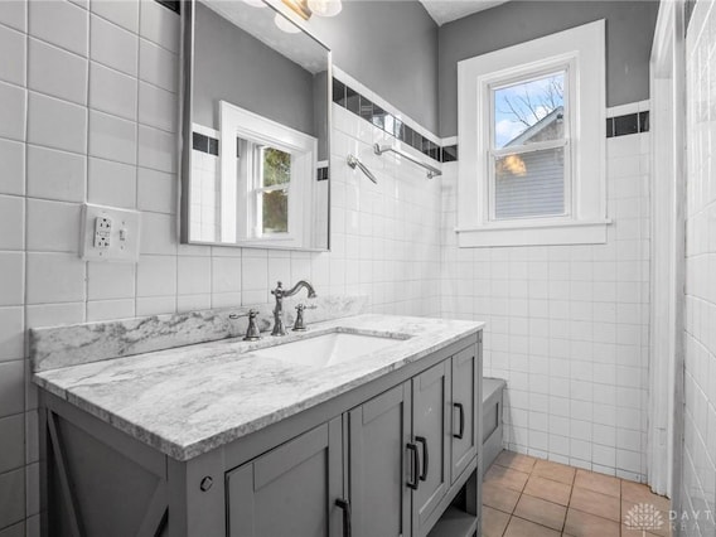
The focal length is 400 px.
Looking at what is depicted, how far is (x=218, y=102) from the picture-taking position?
1247 millimetres

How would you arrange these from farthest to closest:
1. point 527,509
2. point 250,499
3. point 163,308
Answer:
point 527,509
point 163,308
point 250,499

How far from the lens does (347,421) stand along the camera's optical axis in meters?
0.86

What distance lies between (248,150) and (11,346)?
2.72 feet

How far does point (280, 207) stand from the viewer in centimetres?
146

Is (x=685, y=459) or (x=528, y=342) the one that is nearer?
(x=685, y=459)

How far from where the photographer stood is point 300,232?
5.11 ft

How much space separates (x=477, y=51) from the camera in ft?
8.52

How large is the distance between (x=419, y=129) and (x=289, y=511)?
7.26 ft

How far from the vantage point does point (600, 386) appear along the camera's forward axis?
7.28ft

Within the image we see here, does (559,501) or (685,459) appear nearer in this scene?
(685,459)

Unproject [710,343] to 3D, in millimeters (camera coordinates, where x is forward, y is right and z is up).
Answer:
(899, 796, -169)

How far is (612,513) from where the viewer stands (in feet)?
6.03

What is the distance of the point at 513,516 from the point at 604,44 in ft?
8.13

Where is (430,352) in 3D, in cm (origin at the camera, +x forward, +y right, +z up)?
(117, 21, -25)

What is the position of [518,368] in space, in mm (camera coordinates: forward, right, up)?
(2457, 988, -615)

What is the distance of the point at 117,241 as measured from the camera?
988 mm

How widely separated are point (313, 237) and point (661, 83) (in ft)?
6.14

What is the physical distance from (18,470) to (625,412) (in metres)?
2.54

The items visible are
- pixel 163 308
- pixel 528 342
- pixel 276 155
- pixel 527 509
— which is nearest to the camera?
pixel 163 308

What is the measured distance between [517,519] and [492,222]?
163cm

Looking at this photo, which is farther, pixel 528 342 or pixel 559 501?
pixel 528 342

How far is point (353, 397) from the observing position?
2.89 ft
